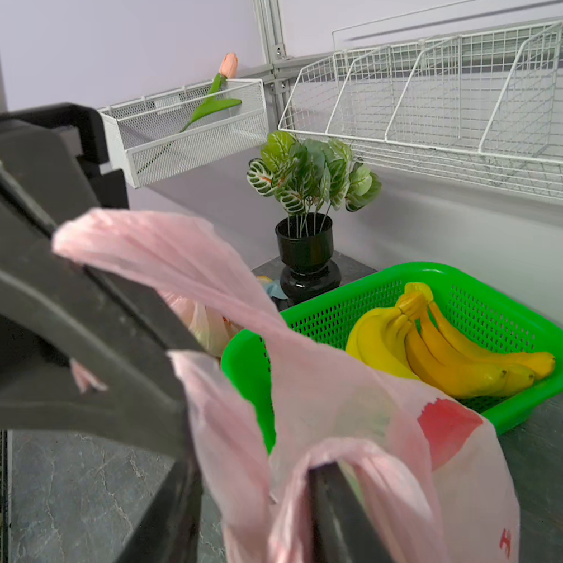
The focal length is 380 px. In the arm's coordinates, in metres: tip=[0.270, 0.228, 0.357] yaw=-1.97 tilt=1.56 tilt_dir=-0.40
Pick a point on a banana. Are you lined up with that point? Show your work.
Banana: at (540, 362)
Going straight down, the gripper lands at: (253, 473)
Error right in the picture ≈ 0.253 m
Error up in the picture ≈ 0.238 m
Picture right, in the arm's axes = (cos(yaw), sin(yaw)) = (cos(-1.97), sin(-1.97)) = (-0.389, -0.921)
Picture up, in the arm's axes = (-sin(yaw), cos(yaw)) = (0.921, -0.389)
Move = error right × picture right + error up × picture up = 0.253 × (-0.389, -0.921) + 0.238 × (0.921, -0.389) = (0.121, -0.326) m
Target = tip + move = (0.270, 0.228) + (0.121, -0.326) = (0.391, -0.098) m
Length of the move = √(0.121² + (-0.326)²) = 0.348 m
Lined up (within 0.02 m)? 0.348 ≥ 0.02, so no
